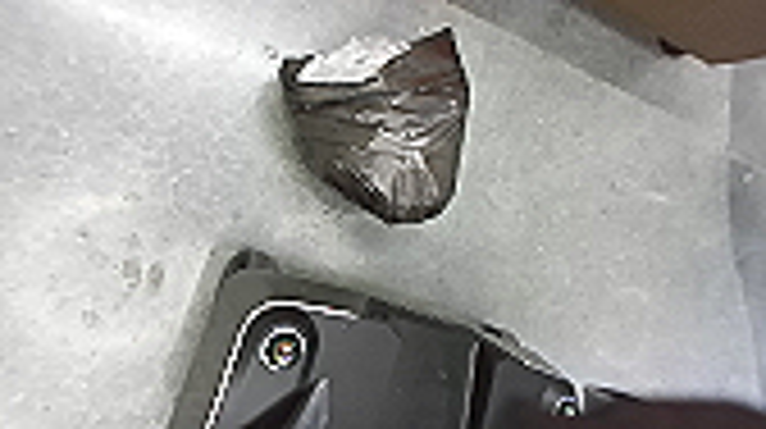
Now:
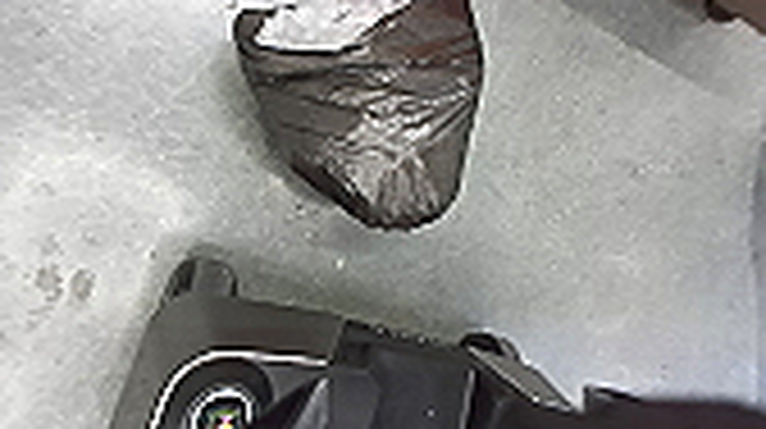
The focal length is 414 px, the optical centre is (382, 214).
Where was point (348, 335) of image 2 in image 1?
[372, 306]
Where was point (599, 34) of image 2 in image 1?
[569, 69]
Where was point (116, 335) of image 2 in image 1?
[179, 318]
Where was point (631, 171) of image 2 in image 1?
[609, 184]
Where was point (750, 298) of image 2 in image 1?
[740, 305]
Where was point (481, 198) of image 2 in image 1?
[476, 208]
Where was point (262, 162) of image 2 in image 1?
[296, 176]
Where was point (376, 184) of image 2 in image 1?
[390, 182]
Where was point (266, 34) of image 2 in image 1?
[306, 73]
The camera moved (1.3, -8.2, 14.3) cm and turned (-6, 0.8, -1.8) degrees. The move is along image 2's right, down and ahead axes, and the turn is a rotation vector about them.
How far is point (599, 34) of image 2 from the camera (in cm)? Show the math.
Same point in image 1: (569, 69)
Lens distortion: small
With the camera's turn undone = (569, 69) rotated by (6, -0.8, 1.8) degrees = (575, 26)
Shift in x = 575 - 599 = -24 px
Pixels from centre = 575 - 382 = 193 px
Depth = (focal length × move right - pixels from centre × move ahead) / shift = (414 × 1.3 - 193 × 14.3) / (-24) = (538.2 - 2759.9) / (-24) = -2221.7 / (-24) = 92.6 cm
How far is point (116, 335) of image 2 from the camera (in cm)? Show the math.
Same point in image 1: (179, 318)
Lens distortion: small
With the camera's turn undone = (179, 318) rotated by (6, -0.8, 1.8) degrees = (173, 267)
Shift in y = 267 - 335 = -68 px
Pixels from centre = 267 - 214 = 53 px
Depth = (focal length × move down - pixels from centre × move ahead) / shift = (414 × (-8.2) - 53 × 14.3) / (-68) = (-3394.8 - 757.9) / (-68) = -4152.7 / (-68) = 61.1 cm
